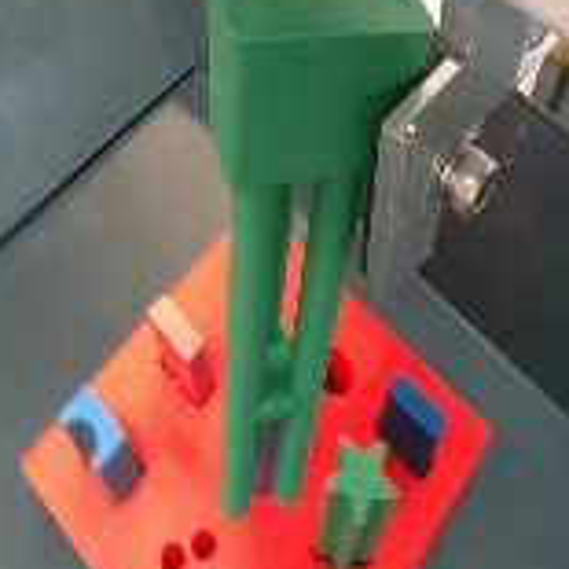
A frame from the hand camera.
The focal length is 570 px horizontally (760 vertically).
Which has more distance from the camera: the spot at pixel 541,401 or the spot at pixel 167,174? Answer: spot at pixel 167,174
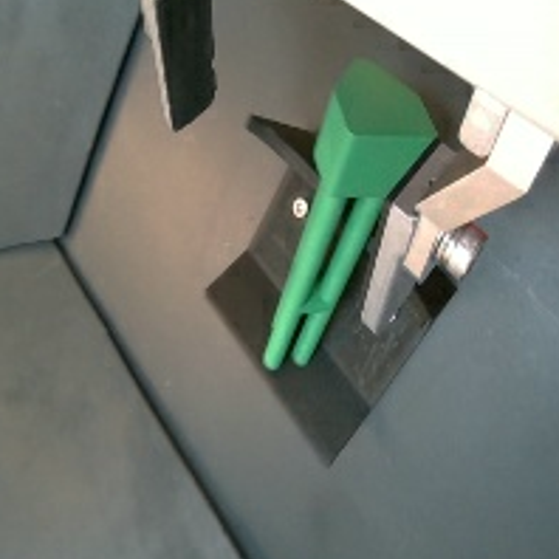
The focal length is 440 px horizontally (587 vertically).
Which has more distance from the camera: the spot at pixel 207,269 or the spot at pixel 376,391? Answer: spot at pixel 207,269
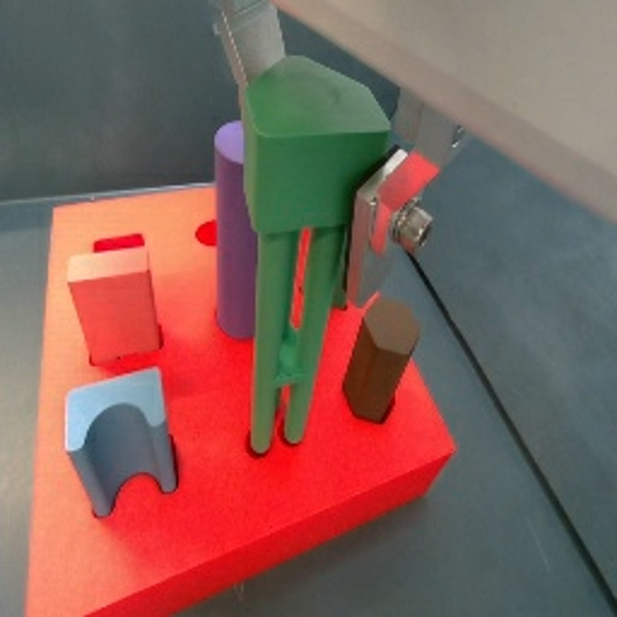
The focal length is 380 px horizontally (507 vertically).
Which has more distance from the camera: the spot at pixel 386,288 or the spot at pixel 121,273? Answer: spot at pixel 386,288
